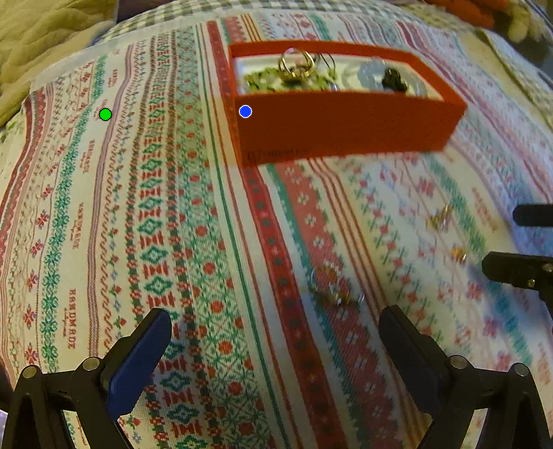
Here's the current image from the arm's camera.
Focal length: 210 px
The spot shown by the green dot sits 20.5 cm from the camera.
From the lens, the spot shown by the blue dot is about 13.0 cm away.
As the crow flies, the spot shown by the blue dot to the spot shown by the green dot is 19.9 cm.
